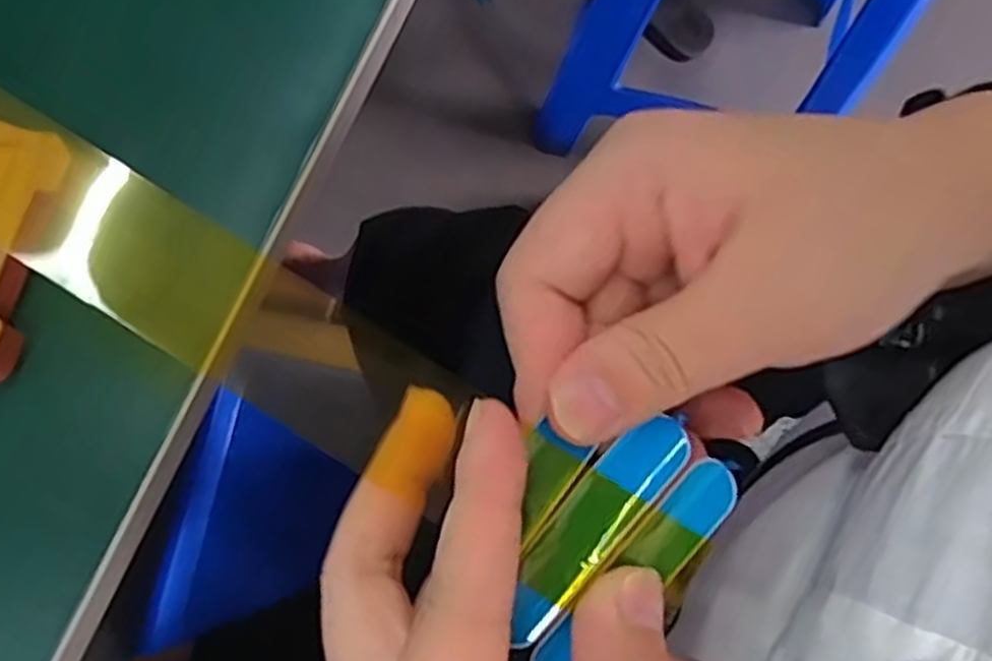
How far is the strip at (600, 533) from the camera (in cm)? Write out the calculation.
Edges: (683, 425), (511, 637)
True size ≈ 6.1 cm
Size in the image = √((683 - 511)² + (637 - 425)²) = 273 px
Focal length ≈ 800 px
Distance = focal length · true size / size in the image = 800 · 6.1 / 273 = 17.9 cm
